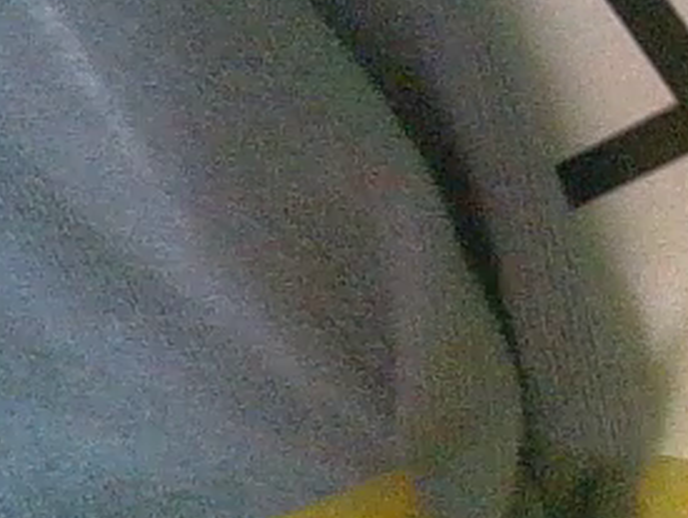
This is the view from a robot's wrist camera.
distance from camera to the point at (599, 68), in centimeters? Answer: 6.9cm
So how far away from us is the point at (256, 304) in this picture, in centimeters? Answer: 9.1cm
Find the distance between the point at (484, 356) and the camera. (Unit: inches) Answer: 3.2in
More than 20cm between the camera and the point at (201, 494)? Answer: Nope
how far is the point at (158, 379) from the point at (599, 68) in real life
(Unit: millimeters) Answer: 56mm
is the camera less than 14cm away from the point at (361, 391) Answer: Yep
